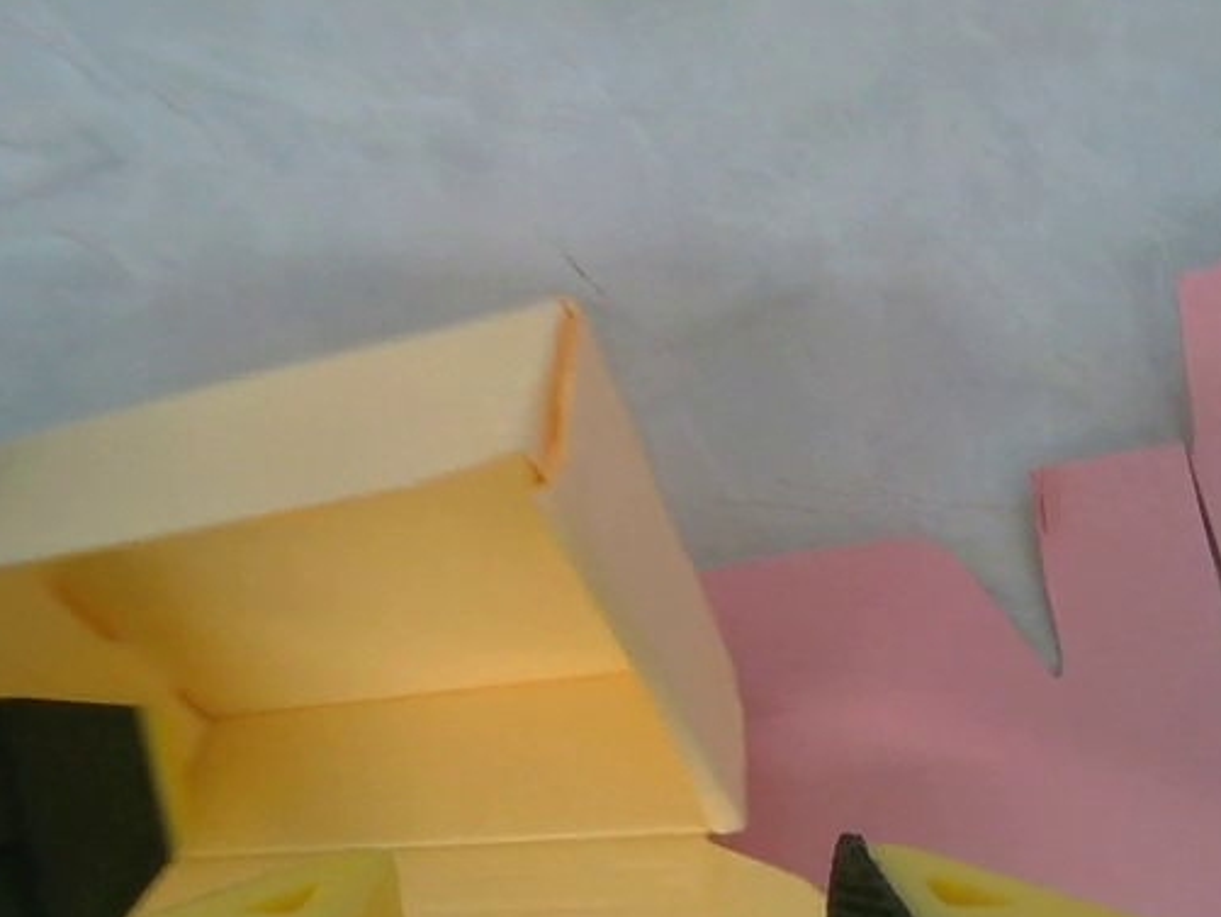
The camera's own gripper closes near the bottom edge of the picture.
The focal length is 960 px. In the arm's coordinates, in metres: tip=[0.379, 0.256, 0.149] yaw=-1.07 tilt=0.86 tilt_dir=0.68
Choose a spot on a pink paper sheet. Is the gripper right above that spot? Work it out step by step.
Pink paper sheet: at (1195, 782)
Spot straight below the gripper: (728, 909)
Error right in the image ≈ 0.098 m
Error up in the image ≈ 0.025 m
Image right, in the arm's axes = (cos(yaw), sin(yaw)) = (cos(-1.07), sin(-1.07)) = (0.480, -0.877)
Image up, in the arm's axes = (-sin(yaw), cos(yaw)) = (0.877, 0.480)
Move = error right × image right + error up × image up = 0.098 × (0.480, -0.877) + 0.025 × (0.877, 0.480) = (0.069, -0.074) m
Target = tip + move = (0.379, 0.256) + (0.069, -0.074) = (0.448, 0.182) m
Length of the move = √(0.069² + (-0.074)²) = 0.101 m
Lined up (within 0.02 m)? 0.101 ≥ 0.02, so no
